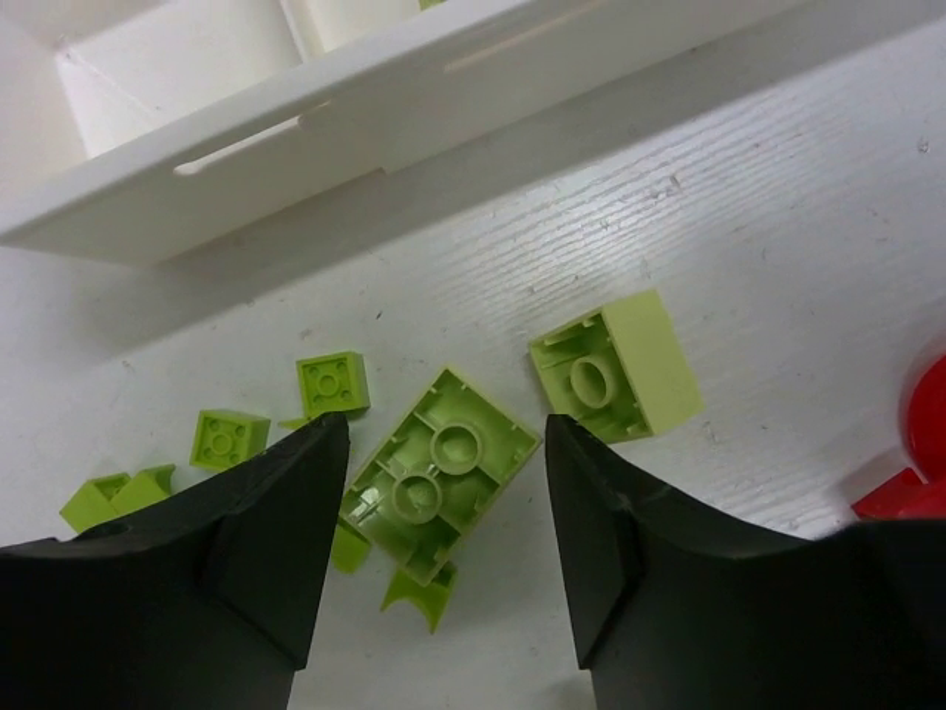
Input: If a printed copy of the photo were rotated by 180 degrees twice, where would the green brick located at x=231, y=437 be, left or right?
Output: Left.
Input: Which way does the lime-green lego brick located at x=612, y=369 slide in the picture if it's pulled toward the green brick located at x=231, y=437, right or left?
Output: Left.
